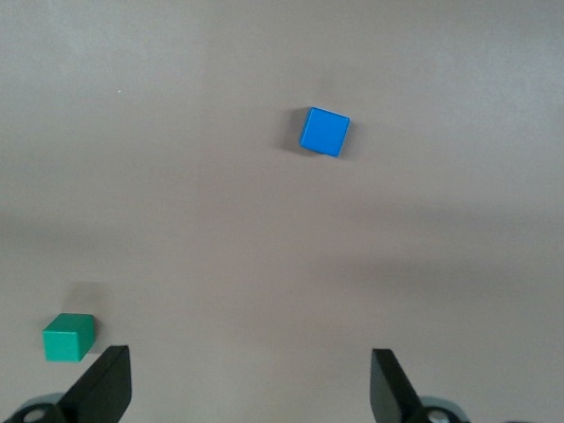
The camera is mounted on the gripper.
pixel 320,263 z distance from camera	59.3 cm
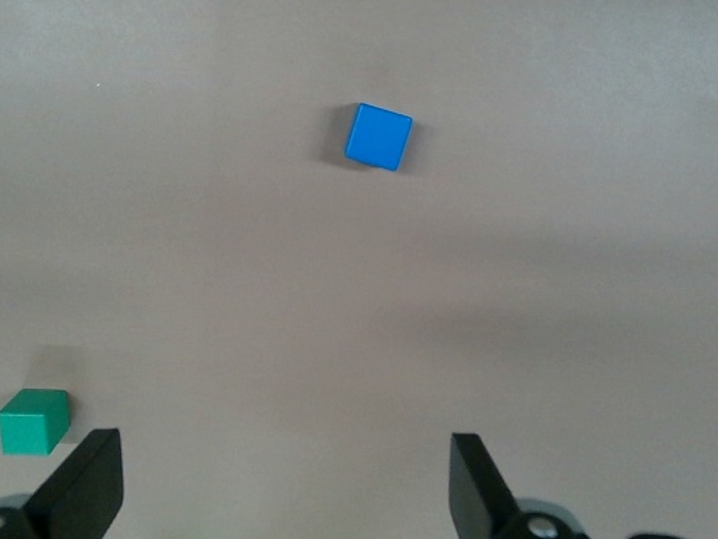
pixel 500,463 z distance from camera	66.1 cm
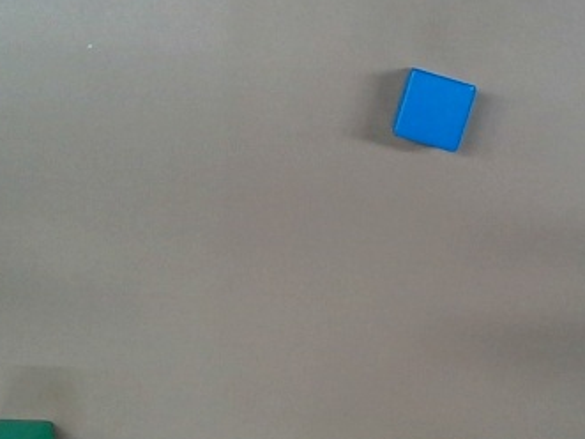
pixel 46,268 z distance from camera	59.8 cm
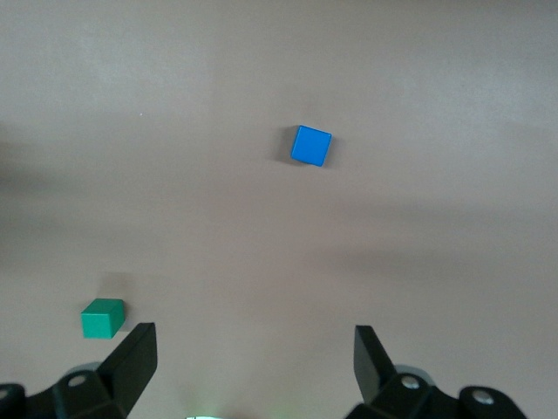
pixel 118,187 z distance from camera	55.5 cm
